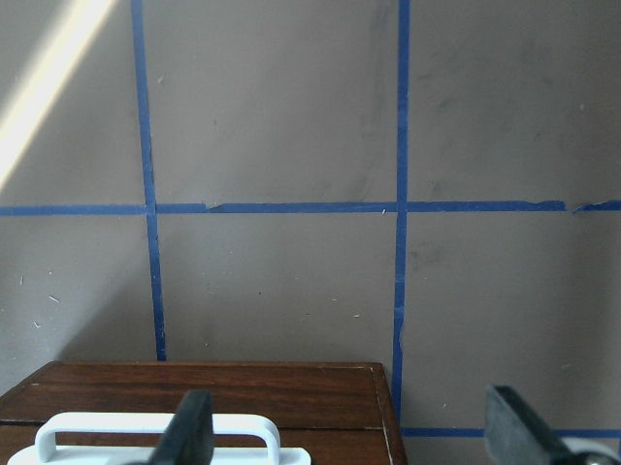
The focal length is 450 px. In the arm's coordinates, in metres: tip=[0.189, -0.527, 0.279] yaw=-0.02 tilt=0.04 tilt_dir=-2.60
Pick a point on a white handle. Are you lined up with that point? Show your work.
White handle: pixel (70, 421)
Where the gripper would land: (337, 257)
Error right in the image: about -0.182 m
Error up in the image: about -0.083 m
Image right, in the arm's axes = (cos(yaw), sin(yaw)) = (cos(-0.02), sin(-0.02)) = (1.000, -0.020)
Image up, in the arm's axes = (-sin(yaw), cos(yaw)) = (0.020, 1.000)
Move = error right * image right + error up * image up = -0.182 * (1.000, -0.020) + (-0.083) * (0.020, 1.000) = (-0.184, -0.079) m
Goal = tip + move = (0.189, -0.527) + (-0.184, -0.079) = (0.005, -0.606) m
Length of the move = sqrt((-0.184)^2 + (-0.079)^2) = 0.200 m
Lined up (within 0.02 m)? 0.200 >= 0.02, so no
